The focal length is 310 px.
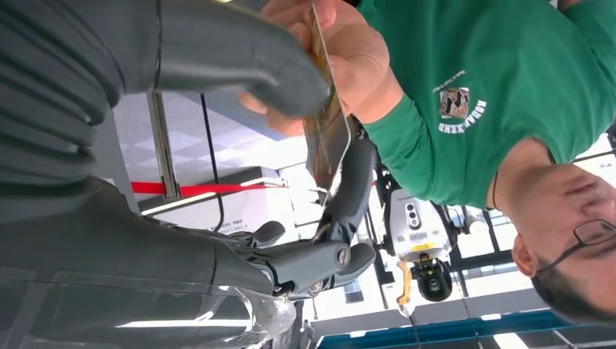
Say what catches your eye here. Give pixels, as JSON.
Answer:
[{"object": "thin card", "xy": [328, 123]}]

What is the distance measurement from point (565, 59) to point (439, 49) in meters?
0.218

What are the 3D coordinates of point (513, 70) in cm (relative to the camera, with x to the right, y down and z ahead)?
(36.7, -19.1, 54.9)

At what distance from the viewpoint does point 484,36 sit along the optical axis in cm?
56.1

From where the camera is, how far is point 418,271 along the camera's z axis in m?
1.436

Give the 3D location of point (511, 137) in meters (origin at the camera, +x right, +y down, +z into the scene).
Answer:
(0.372, -0.076, 0.565)

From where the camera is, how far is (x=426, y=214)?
4.630 ft

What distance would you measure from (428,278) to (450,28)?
1.154m

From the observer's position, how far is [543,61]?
1.811ft

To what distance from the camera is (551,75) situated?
55.7 cm

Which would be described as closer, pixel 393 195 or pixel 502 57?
pixel 502 57

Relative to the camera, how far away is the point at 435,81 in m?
0.600

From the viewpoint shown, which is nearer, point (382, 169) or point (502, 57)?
point (502, 57)

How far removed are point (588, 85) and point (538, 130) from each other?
130 millimetres

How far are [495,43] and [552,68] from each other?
0.365 ft

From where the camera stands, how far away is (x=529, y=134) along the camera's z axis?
1.829 feet

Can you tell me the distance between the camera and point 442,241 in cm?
138.0

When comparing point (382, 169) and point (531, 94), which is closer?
point (531, 94)
